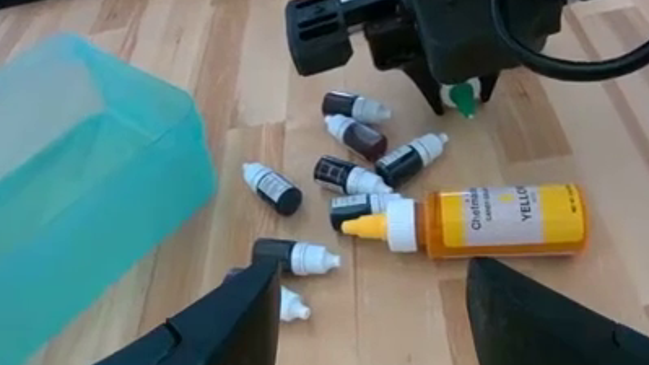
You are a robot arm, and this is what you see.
Seen from the camera, the surface at [15, 13] lies at a depth of 611 millimeters.
Seen from the camera, the surface at [317, 62] lies at a depth of 282 millimeters.
Seen from the camera, the surface at [503, 61] lies at a depth of 226 millimeters.
Seen from the camera, the surface at [148, 173] lies at a depth of 296 millimeters.
Seen from the camera, the surface at [158, 276] lies at a depth of 310 millimeters.
Seen from the camera, the surface at [490, 12] lies at a depth of 216 millimeters.
Measured from the camera, the surface at [204, 176] is 332 millimeters away.
